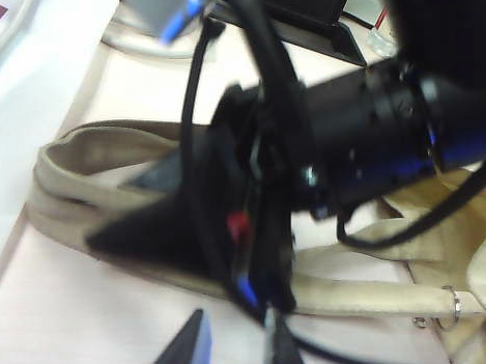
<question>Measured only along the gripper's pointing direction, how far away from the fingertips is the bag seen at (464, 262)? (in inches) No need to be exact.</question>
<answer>6 in</answer>
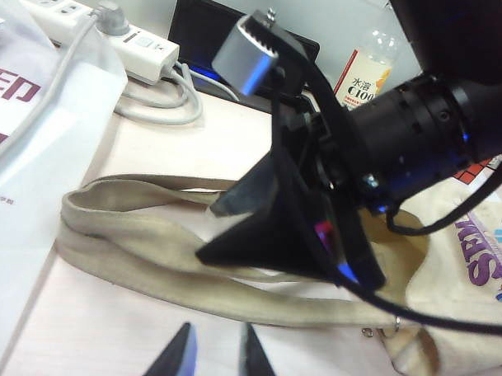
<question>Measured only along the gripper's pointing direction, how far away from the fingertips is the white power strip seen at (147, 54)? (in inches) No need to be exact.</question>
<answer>15 in</answer>
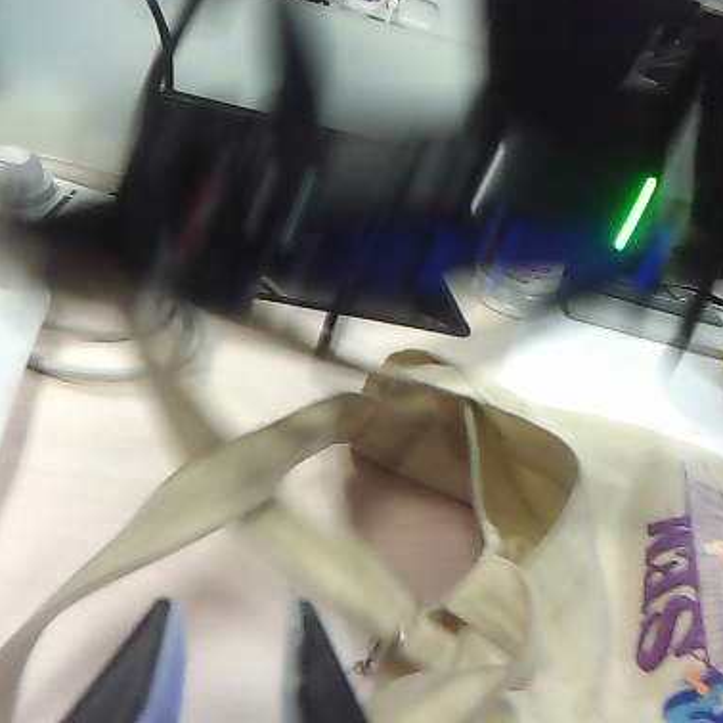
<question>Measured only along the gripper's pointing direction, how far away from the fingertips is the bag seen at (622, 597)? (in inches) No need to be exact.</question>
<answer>8 in</answer>
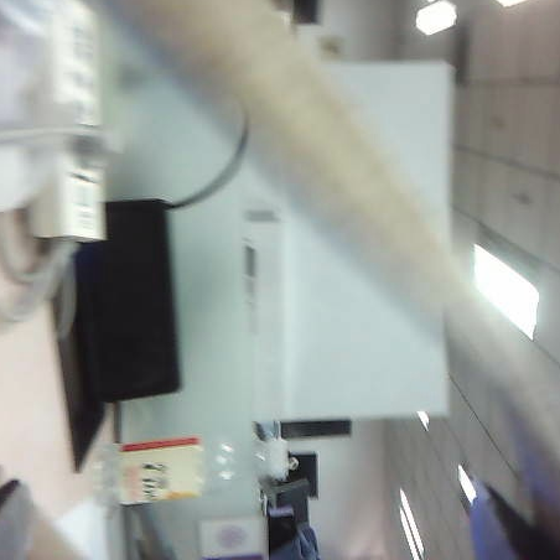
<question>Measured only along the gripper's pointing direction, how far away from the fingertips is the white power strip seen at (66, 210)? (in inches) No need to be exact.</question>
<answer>13 in</answer>
